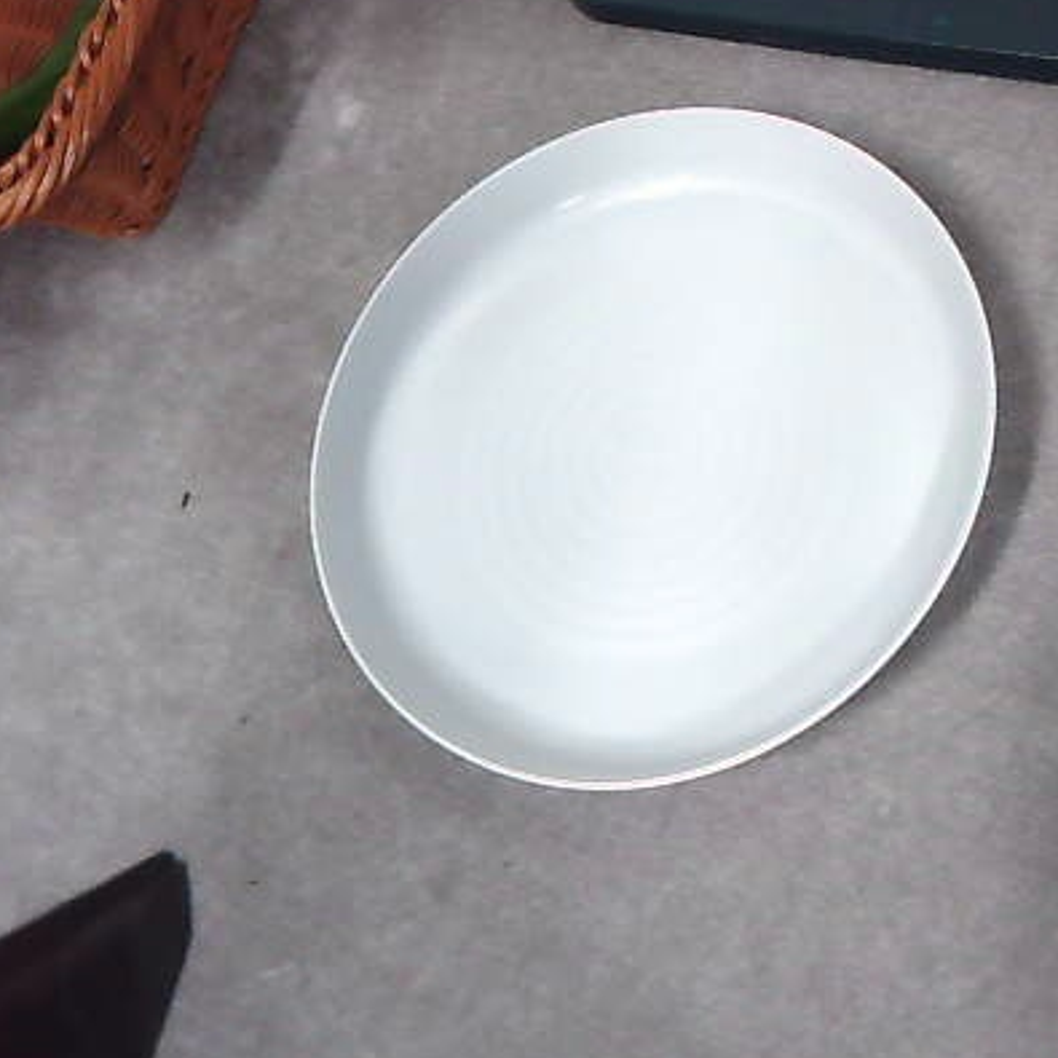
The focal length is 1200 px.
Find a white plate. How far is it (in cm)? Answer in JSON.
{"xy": [654, 443], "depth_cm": 32.5}
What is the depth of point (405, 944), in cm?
31.5
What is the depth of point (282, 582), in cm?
35.9
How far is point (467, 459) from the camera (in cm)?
34.3
